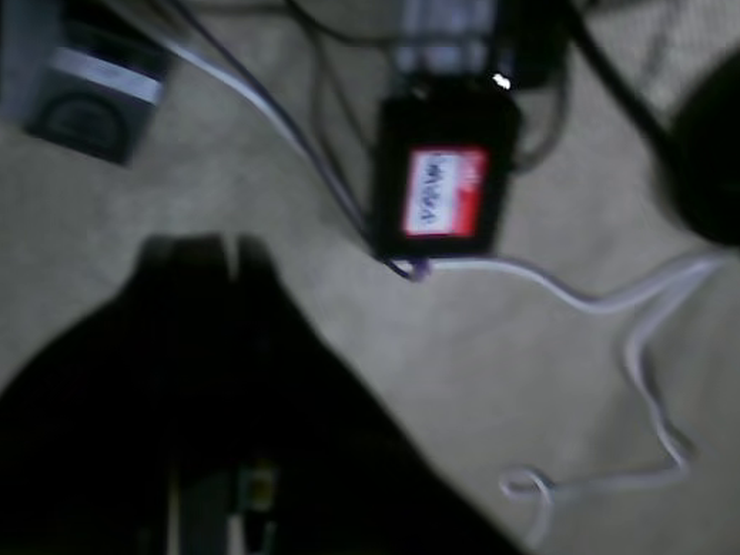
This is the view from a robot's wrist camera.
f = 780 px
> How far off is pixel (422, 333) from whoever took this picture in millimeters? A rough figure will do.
856 millimeters
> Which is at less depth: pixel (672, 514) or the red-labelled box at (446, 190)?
the red-labelled box at (446, 190)
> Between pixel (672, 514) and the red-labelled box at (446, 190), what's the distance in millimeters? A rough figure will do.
704 millimeters
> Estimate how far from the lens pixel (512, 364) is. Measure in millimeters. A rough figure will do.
909 millimeters
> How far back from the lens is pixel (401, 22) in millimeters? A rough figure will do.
630 millimeters
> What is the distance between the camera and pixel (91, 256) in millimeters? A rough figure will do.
702 millimeters
